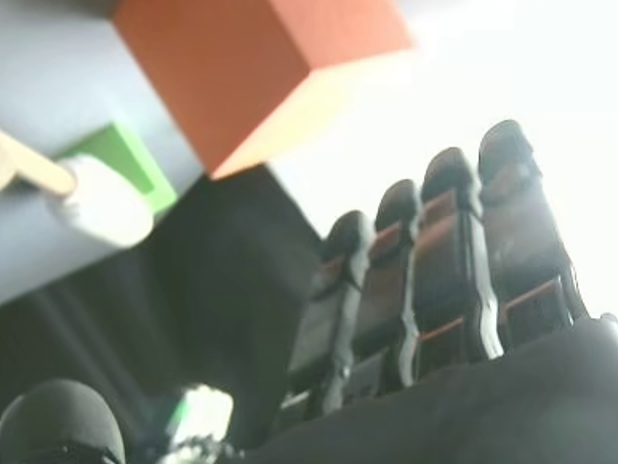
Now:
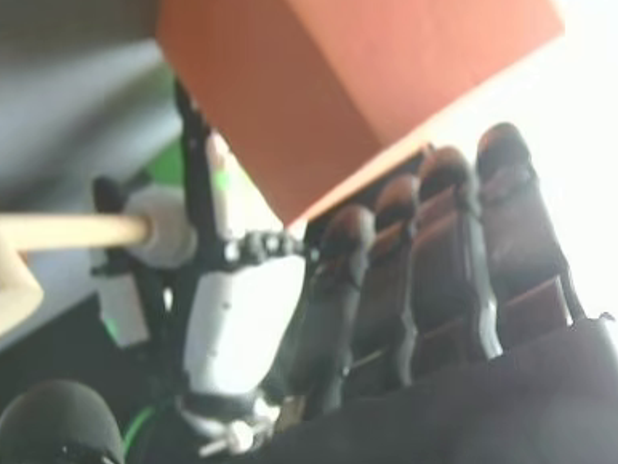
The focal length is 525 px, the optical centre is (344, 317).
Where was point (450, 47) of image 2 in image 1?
[349, 30]
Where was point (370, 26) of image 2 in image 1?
[301, 2]
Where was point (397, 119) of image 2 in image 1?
[320, 59]
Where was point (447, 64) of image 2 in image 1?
[348, 39]
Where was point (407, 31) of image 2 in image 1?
[323, 12]
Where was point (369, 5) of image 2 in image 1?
out of view
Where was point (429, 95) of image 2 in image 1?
[338, 52]
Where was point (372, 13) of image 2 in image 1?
out of view
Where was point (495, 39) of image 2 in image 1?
[375, 35]
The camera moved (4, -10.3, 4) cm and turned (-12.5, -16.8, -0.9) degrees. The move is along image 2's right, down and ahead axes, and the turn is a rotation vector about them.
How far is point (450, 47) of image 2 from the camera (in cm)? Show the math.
Match in image 1: (349, 30)
Lens distortion: small
Without the rotation = (349, 30) rotated by (12.5, 16.8, 0.9) degrees = (530, -163)
Disparity in y = -163 - 47 = -210 px
Pixels from centre = -163 - 317 = -480 px
Depth = (focal length * move down - pixels from centre * move ahead) / disparity = (525 * (-10.3) - (-480) * 4) / (-210) = (-5407.5 - (-1920)) / (-210) = -3487.5 / (-210) = 16.6 cm
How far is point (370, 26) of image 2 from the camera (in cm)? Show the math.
Match in image 1: (301, 2)
Lens distortion: small
Without the rotation = (301, 2) rotated by (12.5, 16.8, 0.9) degrees = (471, -191)
Disparity in y = -191 - 26 = -217 px
Pixels from centre = -191 - 317 = -508 px
Depth = (focal length * move down - pixels from centre * move ahead) / disparity = (525 * (-10.3) - (-508) * 4) / (-217) = (-5407.5 - (-2032)) / (-217) = -3375.5 / (-217) = 15.6 cm
